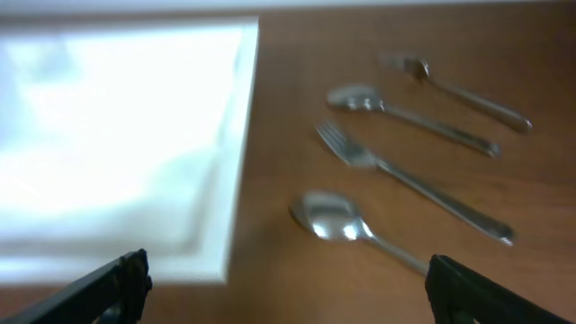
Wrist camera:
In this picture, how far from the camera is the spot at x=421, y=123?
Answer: 323 mm
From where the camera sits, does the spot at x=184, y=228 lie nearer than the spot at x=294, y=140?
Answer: Yep
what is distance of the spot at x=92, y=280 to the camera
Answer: 71 mm
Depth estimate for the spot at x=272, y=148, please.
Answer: 309 mm
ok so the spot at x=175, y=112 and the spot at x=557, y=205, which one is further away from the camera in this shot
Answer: The spot at x=175, y=112
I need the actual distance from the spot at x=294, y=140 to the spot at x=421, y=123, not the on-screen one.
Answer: 143 mm
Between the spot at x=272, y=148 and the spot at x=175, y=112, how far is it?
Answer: 136 mm
